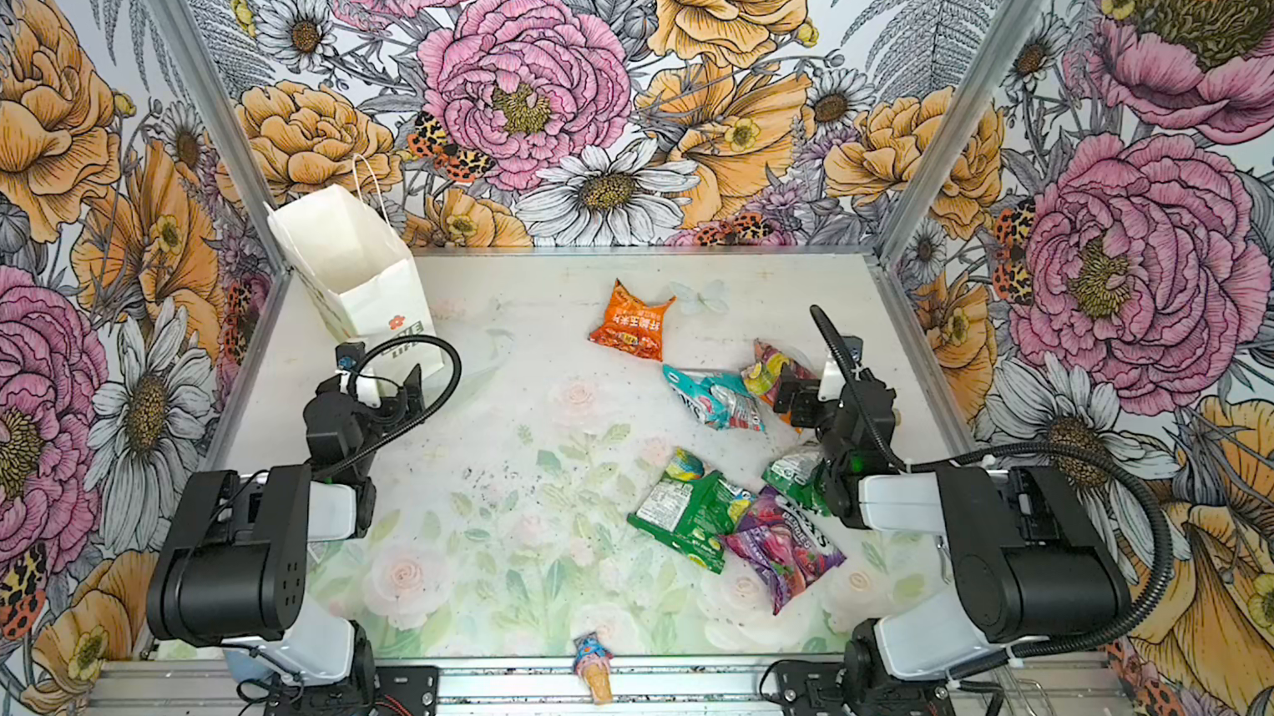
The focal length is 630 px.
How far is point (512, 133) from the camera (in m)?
1.077
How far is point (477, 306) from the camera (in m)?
1.149
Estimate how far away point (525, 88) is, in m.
1.015
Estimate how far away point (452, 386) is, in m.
0.734
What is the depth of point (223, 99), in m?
1.007
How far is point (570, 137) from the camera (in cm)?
108.1
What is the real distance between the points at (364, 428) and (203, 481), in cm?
29.7
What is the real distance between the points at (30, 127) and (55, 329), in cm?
21.9
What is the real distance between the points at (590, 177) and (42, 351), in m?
0.819
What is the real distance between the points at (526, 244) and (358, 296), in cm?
49.5
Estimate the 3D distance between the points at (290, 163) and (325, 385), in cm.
47.2
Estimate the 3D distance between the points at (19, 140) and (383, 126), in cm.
49.9
